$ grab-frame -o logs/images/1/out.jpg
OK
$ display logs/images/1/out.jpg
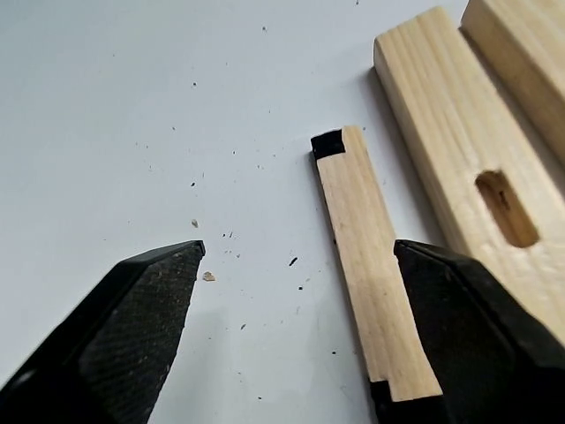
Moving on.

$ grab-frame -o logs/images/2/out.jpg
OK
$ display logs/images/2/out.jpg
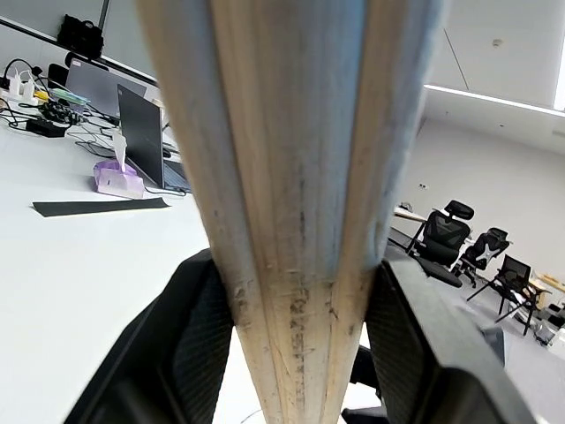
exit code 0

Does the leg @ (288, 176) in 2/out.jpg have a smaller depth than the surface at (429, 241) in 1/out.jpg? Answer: yes
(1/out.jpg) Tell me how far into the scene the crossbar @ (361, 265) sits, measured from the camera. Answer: approximately 12.0 cm
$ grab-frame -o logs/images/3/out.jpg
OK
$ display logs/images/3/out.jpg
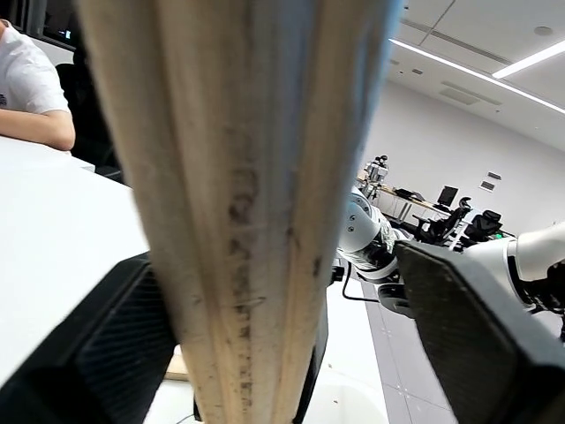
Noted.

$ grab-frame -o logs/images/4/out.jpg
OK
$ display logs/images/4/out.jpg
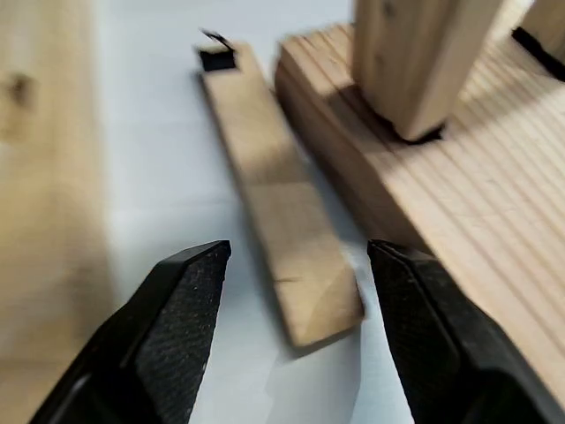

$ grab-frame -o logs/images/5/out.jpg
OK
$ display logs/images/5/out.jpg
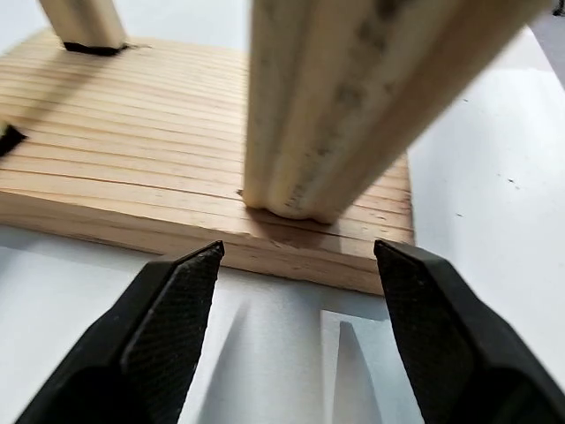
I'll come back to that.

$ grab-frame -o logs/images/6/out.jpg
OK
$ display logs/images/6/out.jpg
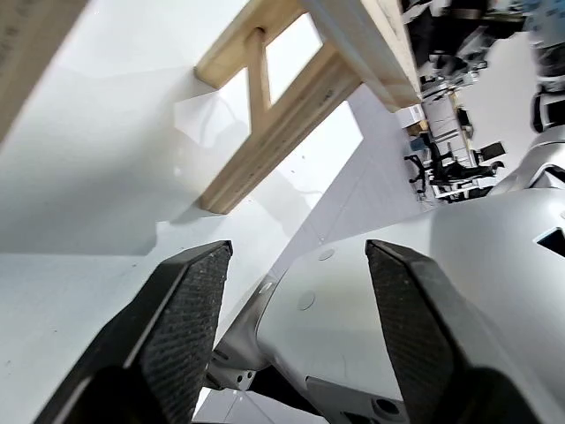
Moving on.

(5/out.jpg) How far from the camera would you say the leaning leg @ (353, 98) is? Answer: approximately 5.5 cm
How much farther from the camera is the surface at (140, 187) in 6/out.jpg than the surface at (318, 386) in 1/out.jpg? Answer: 14.3 cm
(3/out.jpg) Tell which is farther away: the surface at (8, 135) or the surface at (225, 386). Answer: the surface at (8, 135)
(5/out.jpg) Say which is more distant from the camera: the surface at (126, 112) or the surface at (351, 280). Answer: the surface at (126, 112)
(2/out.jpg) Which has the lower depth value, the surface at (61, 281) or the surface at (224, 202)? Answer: the surface at (224, 202)
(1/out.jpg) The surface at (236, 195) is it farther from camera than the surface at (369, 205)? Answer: yes
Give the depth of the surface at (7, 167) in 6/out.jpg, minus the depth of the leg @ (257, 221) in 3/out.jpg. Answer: 13.8 cm
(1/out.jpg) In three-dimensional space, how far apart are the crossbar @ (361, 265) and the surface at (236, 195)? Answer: approximately 8.0 cm
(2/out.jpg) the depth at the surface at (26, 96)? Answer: approximately 103.7 cm
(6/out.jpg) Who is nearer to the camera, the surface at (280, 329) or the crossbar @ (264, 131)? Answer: the crossbar @ (264, 131)
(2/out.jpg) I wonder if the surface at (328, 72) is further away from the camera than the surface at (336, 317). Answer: no
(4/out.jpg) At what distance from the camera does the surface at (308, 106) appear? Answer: approximately 11.8 cm
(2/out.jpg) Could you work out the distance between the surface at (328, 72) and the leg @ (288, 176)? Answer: approximately 1.9 cm
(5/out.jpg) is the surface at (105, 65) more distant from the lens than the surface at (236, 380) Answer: yes
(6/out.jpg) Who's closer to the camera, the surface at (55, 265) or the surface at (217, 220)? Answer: the surface at (55, 265)
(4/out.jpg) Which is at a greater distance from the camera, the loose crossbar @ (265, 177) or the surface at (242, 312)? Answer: the loose crossbar @ (265, 177)
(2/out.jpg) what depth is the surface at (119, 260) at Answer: approximately 46.5 cm
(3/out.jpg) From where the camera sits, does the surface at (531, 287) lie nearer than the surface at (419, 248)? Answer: no
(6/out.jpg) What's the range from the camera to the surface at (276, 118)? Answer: approximately 20.8 cm
